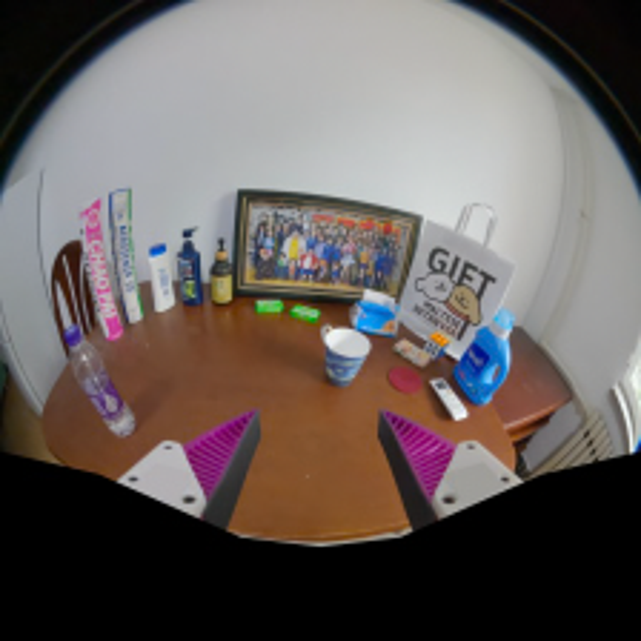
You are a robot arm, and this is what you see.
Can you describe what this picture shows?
A gripper with two purple-ridged fingers faces a brown wooden table holding bottles, a cup, a gift bag, a framed group photo and other household items against a white wall.
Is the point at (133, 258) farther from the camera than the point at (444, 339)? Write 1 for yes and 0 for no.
0
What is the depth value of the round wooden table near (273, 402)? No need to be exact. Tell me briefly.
481 mm, roughly.
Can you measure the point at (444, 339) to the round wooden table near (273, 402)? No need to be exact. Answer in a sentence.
That's roughly 500 mm.
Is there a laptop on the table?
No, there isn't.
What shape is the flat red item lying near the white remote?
It is round, like a flat disc.
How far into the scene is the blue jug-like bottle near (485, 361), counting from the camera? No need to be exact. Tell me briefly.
511 mm or so.
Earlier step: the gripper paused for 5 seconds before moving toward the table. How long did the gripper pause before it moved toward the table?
It paused for 5 seconds.
